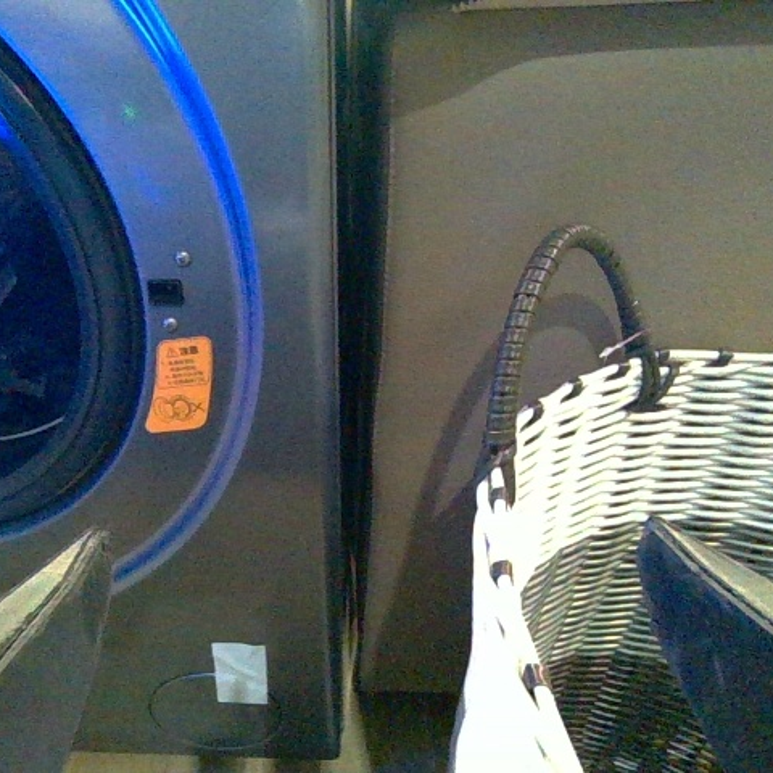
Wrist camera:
Relative to where the hand is now, is the washing machine at pixel 276,242 left or right?
Answer: left
How far ahead along the tool axis is the washing machine at pixel 276,242 from the TCP? Give it in inches.
Answer: about 9.0 inches
